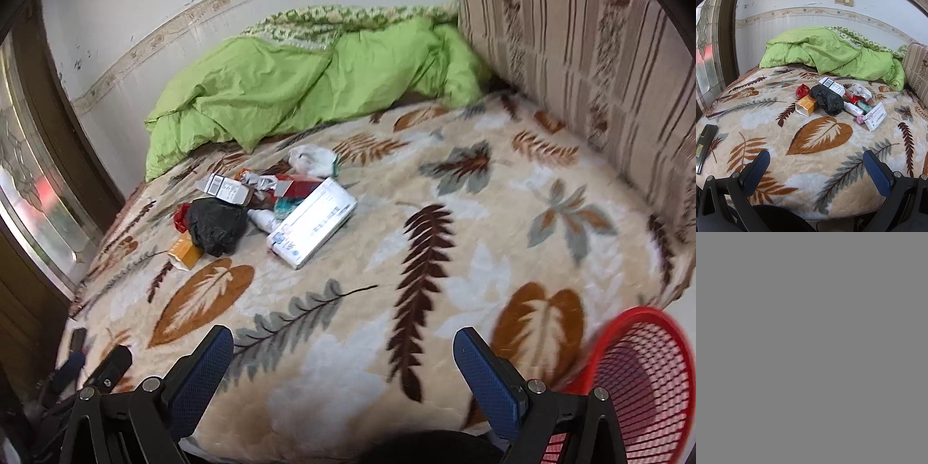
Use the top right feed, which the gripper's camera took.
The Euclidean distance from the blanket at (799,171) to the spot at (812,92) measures 238 millimetres.
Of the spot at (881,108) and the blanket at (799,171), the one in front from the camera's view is the blanket at (799,171).
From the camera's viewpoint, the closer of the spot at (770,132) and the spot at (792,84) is the spot at (770,132).
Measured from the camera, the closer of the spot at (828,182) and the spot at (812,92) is the spot at (828,182).
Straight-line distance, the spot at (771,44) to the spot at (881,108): 871 millimetres.
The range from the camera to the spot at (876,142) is 246 millimetres.
